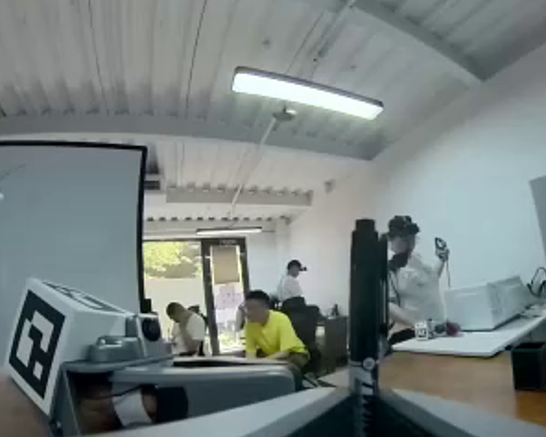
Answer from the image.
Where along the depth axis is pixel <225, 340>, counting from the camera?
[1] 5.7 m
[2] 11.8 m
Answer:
[1] 5.7 m
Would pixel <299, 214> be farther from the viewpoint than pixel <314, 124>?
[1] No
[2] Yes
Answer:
[2] Yes
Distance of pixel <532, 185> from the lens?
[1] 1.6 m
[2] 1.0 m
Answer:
[2] 1.0 m
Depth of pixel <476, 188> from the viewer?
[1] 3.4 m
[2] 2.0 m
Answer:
[2] 2.0 m
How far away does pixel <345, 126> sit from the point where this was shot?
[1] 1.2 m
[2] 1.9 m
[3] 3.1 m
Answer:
[3] 3.1 m
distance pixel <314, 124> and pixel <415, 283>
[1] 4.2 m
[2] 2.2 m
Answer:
[2] 2.2 m
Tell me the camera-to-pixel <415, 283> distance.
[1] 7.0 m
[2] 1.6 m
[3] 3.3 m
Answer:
[2] 1.6 m
